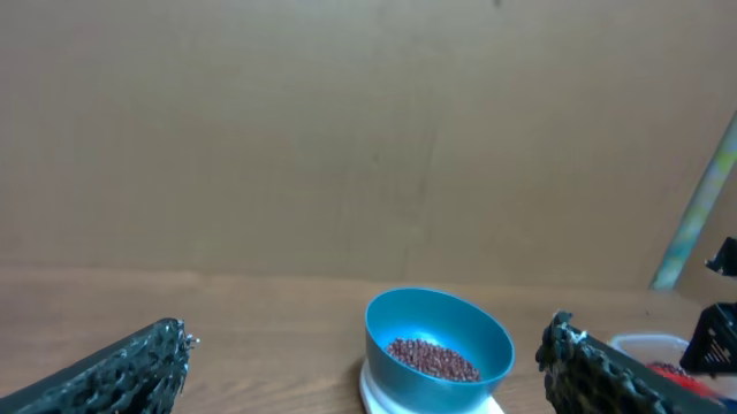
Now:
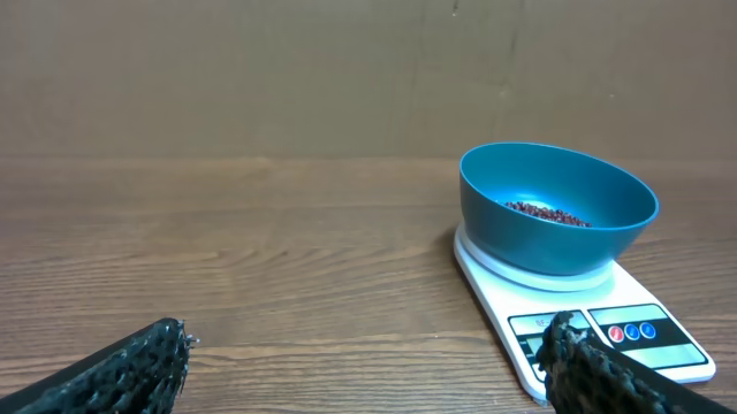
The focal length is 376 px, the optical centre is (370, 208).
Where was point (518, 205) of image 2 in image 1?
[417, 343]
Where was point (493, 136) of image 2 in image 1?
[405, 264]
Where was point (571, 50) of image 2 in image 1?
[466, 200]
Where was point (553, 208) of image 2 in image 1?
[444, 346]
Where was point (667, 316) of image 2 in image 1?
out of view
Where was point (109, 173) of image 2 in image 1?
[19, 285]
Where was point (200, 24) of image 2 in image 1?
[149, 154]
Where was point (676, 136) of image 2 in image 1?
[549, 270]
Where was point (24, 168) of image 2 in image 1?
out of view
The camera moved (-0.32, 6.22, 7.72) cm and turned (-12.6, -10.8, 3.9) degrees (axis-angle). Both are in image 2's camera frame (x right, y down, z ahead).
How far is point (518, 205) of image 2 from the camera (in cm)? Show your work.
Match in image 1: (417, 343)
Lens distortion: small
With the camera's turn undone = (417, 343) rotated by (12.6, 10.8, -3.9) degrees = (494, 253)
Parallax in y = 253 − 205 = 48 px
Pixels from centre = 253 − 208 = 45 px
Depth = (focal length × move down − pixels from centre × move ahead) ÷ parallax = (376 × 6.22 − 45 × 7.72) ÷ 48 = (2338.72 − 347.4) ÷ 48 = 1991.32 ÷ 48 = 41.5 cm
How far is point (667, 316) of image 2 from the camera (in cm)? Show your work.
Match in image 1: out of view, so can't triangulate
Depth ≈ 31.0 cm
